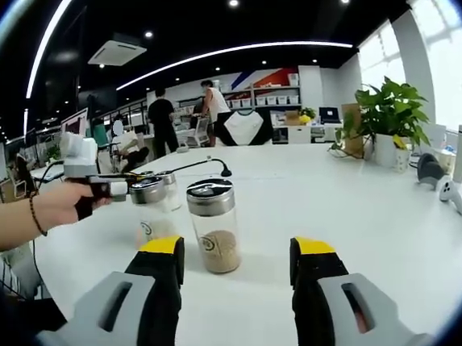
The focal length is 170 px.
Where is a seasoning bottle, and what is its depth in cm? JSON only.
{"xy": [215, 227], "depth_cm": 17.3}
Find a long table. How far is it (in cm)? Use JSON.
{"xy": [368, 211], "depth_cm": 26.6}
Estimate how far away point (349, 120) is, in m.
0.563
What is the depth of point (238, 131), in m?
1.325
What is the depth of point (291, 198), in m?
0.383
